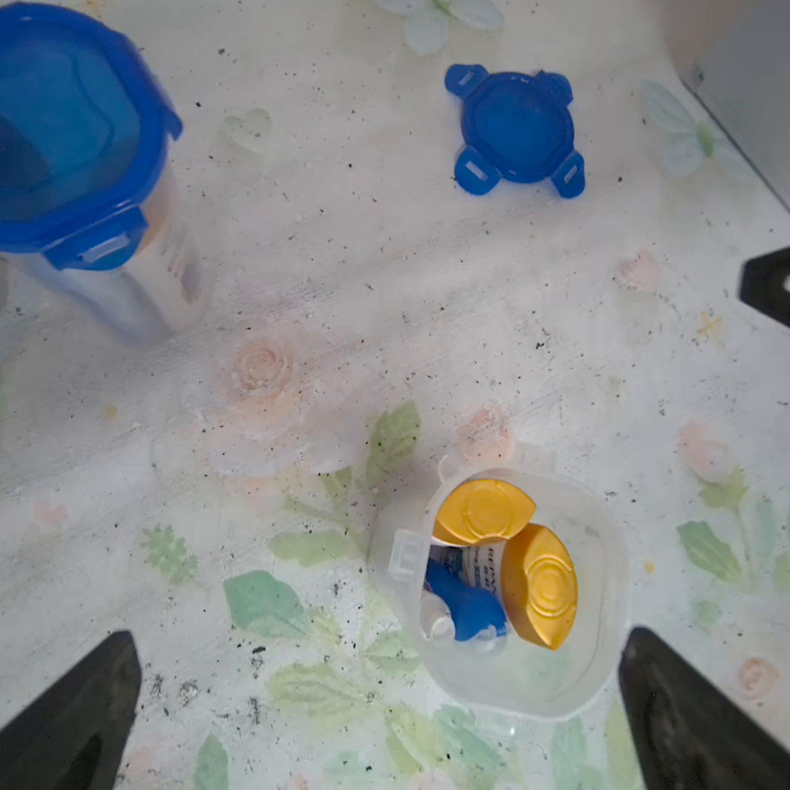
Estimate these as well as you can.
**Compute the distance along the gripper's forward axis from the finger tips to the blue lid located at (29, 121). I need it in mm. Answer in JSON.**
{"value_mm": 122}

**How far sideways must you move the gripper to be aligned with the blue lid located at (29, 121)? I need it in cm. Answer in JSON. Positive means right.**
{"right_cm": -11.9}

